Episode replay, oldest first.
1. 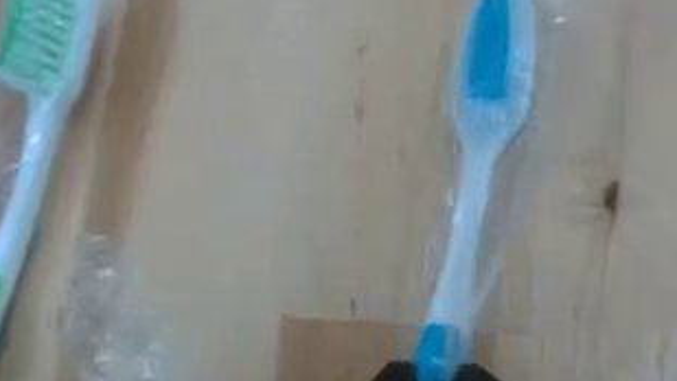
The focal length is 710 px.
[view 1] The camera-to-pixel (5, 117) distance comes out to 14.7 cm.
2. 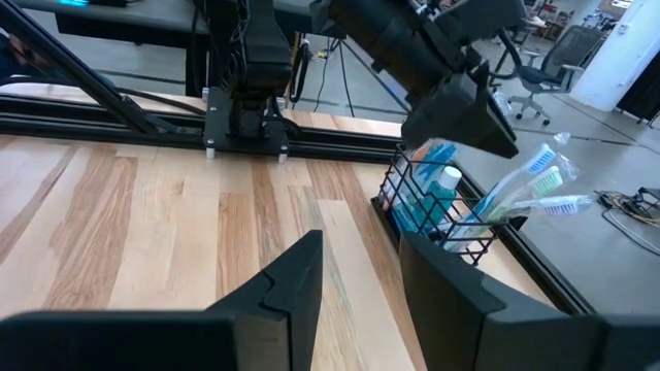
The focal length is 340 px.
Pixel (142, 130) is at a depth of 46.2 cm.
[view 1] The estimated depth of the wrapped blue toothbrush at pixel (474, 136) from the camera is 13.0 cm.
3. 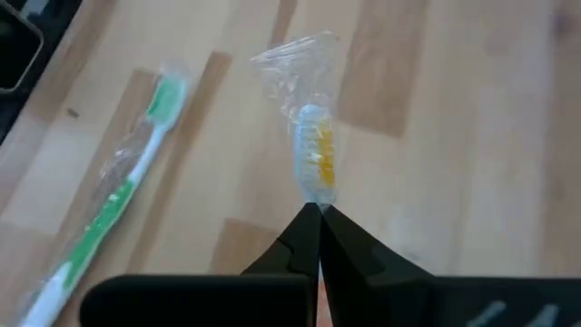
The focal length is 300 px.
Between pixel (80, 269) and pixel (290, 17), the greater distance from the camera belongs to pixel (290, 17).
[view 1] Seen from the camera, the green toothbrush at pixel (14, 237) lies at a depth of 13.9 cm.
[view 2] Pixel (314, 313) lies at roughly 8.4 cm from the camera.
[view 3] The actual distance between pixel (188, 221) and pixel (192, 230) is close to 0.6 cm.
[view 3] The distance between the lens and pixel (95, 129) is 17.7 cm.
